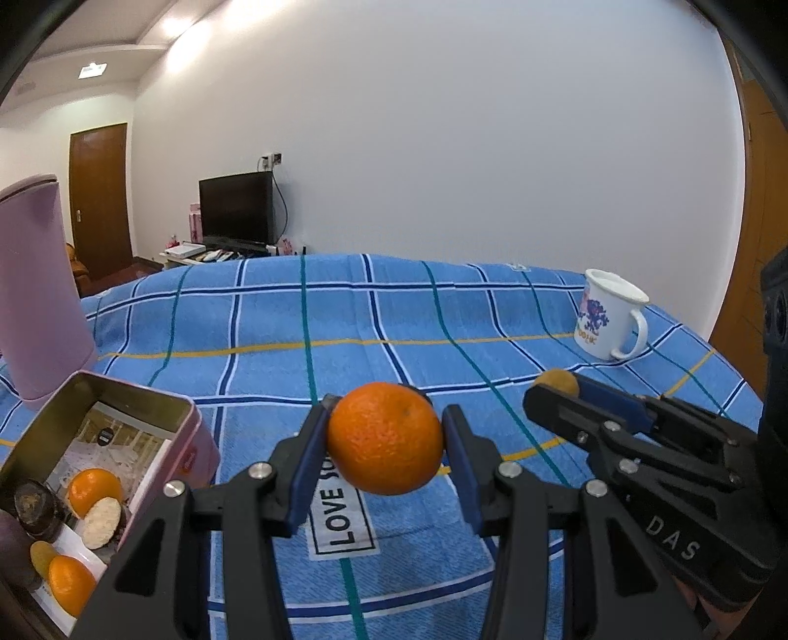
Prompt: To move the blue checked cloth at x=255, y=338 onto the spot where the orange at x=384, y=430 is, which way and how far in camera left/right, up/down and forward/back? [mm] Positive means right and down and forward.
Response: [131, 29, -187]

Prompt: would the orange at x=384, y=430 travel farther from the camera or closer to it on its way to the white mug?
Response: farther

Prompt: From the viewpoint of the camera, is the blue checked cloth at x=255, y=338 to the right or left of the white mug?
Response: left

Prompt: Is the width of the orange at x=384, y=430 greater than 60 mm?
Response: no

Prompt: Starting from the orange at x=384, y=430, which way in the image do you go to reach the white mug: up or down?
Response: up

